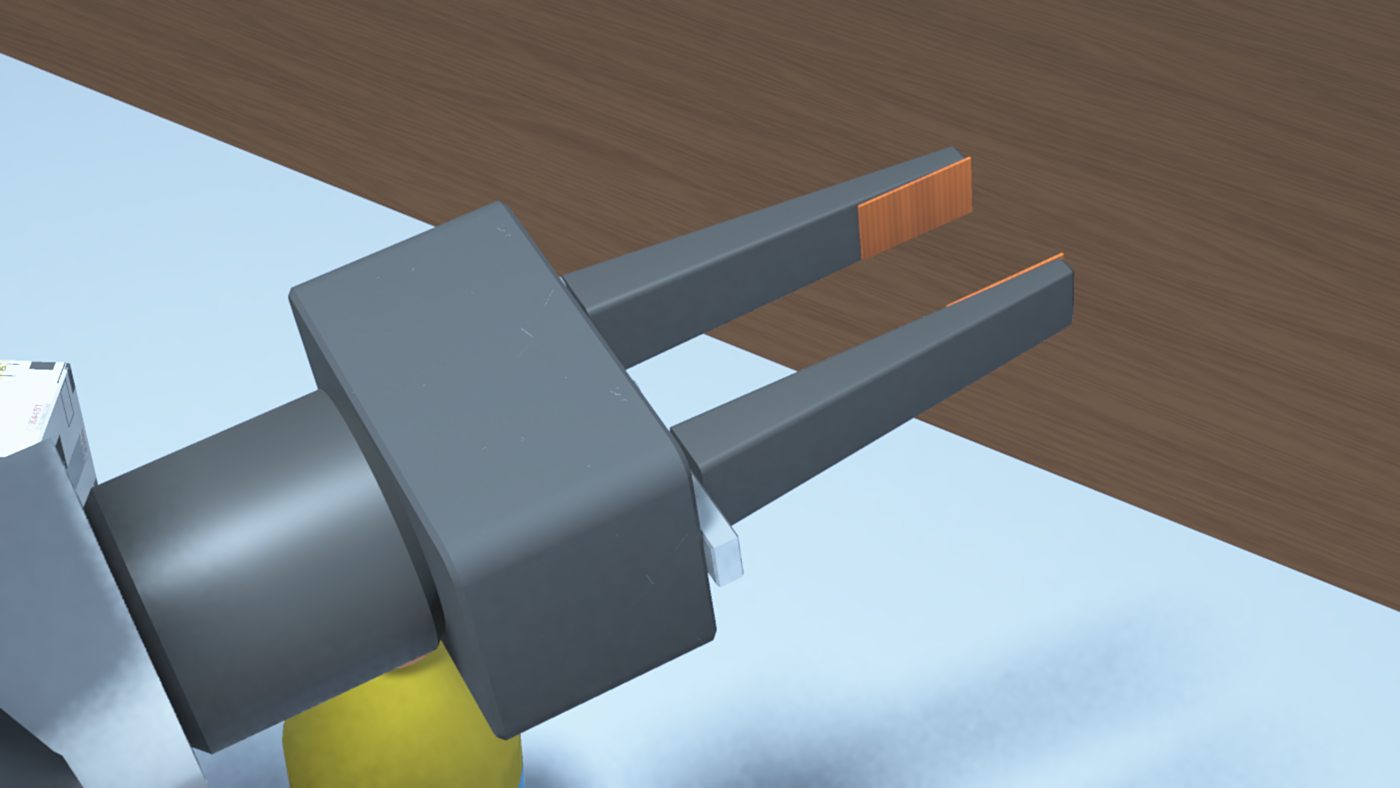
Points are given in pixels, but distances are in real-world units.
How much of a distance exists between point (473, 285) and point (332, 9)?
1.894 metres

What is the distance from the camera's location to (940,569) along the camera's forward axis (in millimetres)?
893

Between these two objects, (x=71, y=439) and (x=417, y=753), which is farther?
(x=71, y=439)

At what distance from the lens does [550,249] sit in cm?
202.1

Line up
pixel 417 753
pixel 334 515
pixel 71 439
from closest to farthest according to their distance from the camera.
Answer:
pixel 334 515 → pixel 417 753 → pixel 71 439

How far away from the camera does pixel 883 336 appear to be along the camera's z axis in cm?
47.2

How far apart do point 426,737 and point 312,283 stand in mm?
208

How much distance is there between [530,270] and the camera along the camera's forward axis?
46.7 centimetres

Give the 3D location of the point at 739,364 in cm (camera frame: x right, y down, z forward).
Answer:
(1.7, -1.2, 98.0)

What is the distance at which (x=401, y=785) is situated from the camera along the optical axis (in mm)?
645

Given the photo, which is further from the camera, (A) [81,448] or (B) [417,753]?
(A) [81,448]

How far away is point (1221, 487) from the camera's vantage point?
1807 mm

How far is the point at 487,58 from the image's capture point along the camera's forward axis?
7.340ft

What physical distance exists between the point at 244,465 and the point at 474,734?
229mm

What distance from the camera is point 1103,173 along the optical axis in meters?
2.107

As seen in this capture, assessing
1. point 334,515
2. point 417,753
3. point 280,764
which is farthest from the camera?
point 280,764

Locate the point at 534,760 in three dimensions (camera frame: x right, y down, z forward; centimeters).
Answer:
(-5.8, 12.9, 82.3)

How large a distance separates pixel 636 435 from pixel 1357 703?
49.1cm

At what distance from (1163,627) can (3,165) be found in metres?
0.570

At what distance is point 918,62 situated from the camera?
2237mm

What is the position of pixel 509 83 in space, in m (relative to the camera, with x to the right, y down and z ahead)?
(-0.180, -0.293, 2.206)

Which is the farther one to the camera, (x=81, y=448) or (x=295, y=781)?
(x=81, y=448)

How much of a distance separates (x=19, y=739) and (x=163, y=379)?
57.8 cm
